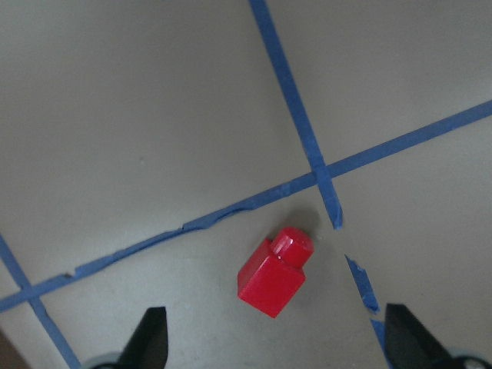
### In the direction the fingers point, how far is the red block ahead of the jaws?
7.4 centimeters or so.

